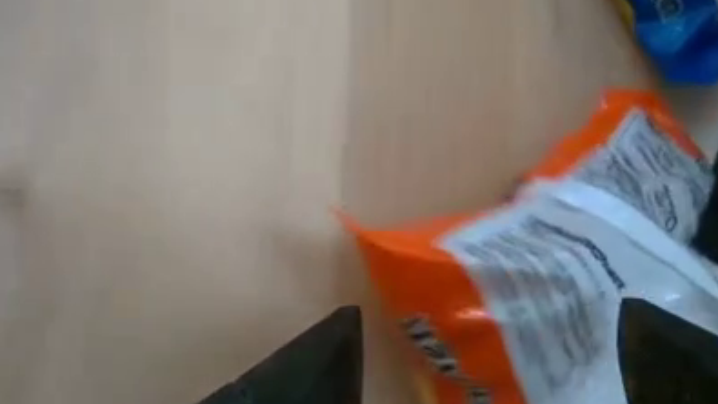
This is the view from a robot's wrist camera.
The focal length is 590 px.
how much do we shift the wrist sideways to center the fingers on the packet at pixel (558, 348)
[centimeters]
Right 1.6 centimeters.

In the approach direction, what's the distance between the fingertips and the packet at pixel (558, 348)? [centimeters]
1.4 centimeters.

